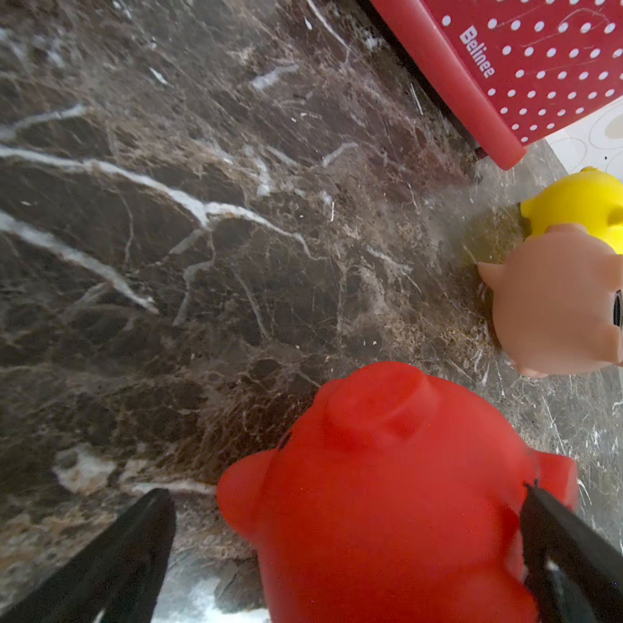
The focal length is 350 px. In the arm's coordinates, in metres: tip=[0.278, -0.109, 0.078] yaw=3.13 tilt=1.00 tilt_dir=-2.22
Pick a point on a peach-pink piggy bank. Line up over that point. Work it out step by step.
Peach-pink piggy bank: at (552, 313)
Where the gripper would land: (345, 508)
Error right in the picture ≈ 0.225 m
Error up in the picture ≈ 0.093 m
Picture right, in the arm's axes = (cos(yaw), sin(yaw)) = (cos(3.13), sin(3.13)) = (-1.000, 0.012)
Picture up, in the arm's axes = (-sin(yaw), cos(yaw)) = (-0.012, -1.000)
Move = error right × picture right + error up × picture up = 0.225 × (-1.000, 0.012) + 0.093 × (-0.012, -1.000) = (-0.226, -0.090) m
New position = tip + move = (0.278, -0.109) + (-0.226, -0.090) = (0.052, -0.199) m
Distance to move = √((-0.226)² + (-0.090)²) = 0.243 m
Lined up to begin with (within 0.02 m)? 0.243 ≥ 0.02, so no
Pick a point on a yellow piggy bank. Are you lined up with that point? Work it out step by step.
Yellow piggy bank: at (579, 208)
Where the gripper would land: (345, 508)
Error right in the picture ≈ 0.351 m
Error up in the picture ≈ 0.227 m
Picture right, in the arm's axes = (cos(yaw), sin(yaw)) = (cos(3.13), sin(3.13)) = (-1.000, 0.012)
Picture up, in the arm's axes = (-sin(yaw), cos(yaw)) = (-0.012, -1.000)
Move = error right × picture right + error up × picture up = 0.351 × (-1.000, 0.012) + 0.227 × (-0.012, -1.000) = (-0.354, -0.223) m
New position = tip + move = (0.278, -0.109) + (-0.354, -0.223) = (-0.076, -0.332) m
Distance to move = √((-0.354)² + (-0.223)²) = 0.418 m
Lined up (within 0.02 m)? 0.418 ≥ 0.02, so no
